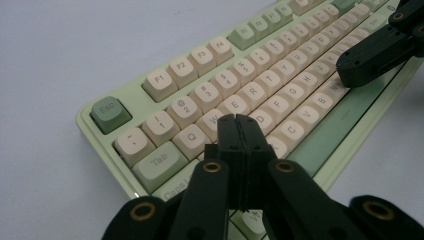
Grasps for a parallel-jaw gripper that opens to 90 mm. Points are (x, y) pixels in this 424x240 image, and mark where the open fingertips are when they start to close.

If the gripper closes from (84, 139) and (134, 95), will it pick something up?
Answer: Yes

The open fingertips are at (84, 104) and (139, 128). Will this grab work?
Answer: No

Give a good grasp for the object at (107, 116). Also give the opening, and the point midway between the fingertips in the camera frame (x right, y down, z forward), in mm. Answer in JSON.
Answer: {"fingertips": [[79, 141], [138, 94]], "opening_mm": 46, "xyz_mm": [-64, -3, 136]}

